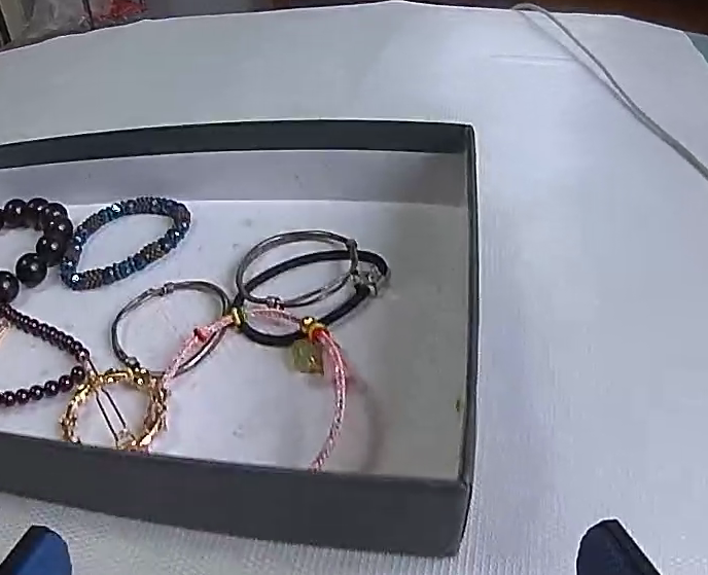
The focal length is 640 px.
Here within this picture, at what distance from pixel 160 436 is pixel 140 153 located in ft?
0.489

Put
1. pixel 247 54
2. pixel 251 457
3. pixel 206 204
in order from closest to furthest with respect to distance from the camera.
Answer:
pixel 251 457 → pixel 206 204 → pixel 247 54

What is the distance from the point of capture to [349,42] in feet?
1.473

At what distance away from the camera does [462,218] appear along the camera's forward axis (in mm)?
270

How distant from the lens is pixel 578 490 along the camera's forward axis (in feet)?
0.566

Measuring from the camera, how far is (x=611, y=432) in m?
0.187

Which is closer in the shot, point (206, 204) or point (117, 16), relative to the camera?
point (206, 204)

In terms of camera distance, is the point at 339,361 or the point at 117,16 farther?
the point at 117,16

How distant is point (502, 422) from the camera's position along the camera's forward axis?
0.194 m

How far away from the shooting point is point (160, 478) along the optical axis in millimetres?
149

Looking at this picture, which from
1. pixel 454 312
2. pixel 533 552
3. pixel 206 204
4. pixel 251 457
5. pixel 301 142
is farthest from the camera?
pixel 206 204

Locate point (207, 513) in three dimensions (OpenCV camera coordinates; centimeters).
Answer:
(-3.9, 6.0, 15.9)

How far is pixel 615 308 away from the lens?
22.8cm

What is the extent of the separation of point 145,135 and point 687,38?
1.459 ft

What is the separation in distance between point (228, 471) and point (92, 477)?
46 millimetres

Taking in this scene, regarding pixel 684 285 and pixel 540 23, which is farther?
pixel 540 23

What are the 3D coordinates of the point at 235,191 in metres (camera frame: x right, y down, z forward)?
(-0.055, -0.045, 0.289)

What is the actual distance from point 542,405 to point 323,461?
2.89 inches

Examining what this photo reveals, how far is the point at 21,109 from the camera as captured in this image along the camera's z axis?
0.435m

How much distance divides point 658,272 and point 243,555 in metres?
0.195

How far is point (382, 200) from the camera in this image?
0.282m

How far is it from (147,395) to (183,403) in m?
0.014

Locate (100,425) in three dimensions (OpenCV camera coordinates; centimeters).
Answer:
(-8.6, 4.5, 19.8)
